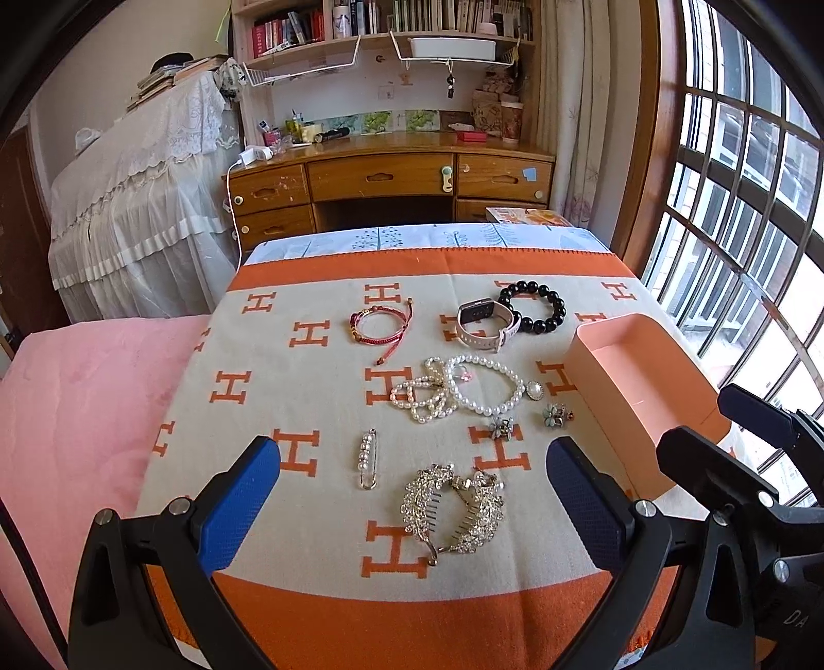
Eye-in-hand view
### If you scatter-plot the objects' pixel coordinates on matplotlib's default y-up axes without inverting them, which of the rhinestone hair clip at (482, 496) or the watch is plotted lower?
The watch

### Scanning the photo bottom row first and moving up, which gets encountered later, the rhinestone hair clip or the watch?
The watch

